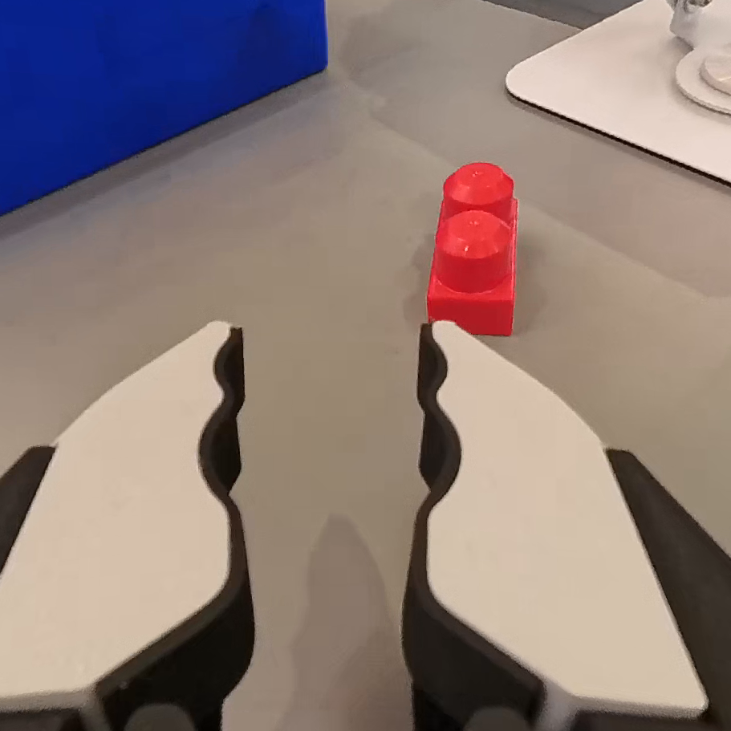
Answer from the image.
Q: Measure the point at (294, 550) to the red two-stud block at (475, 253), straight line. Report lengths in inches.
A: 4.6 in.
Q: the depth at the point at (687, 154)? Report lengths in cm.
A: 30.8 cm.
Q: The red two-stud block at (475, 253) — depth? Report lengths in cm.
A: 22.7 cm.
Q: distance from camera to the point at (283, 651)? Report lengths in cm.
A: 17.6 cm.
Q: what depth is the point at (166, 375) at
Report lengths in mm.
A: 107 mm.
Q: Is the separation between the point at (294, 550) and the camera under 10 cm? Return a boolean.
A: False
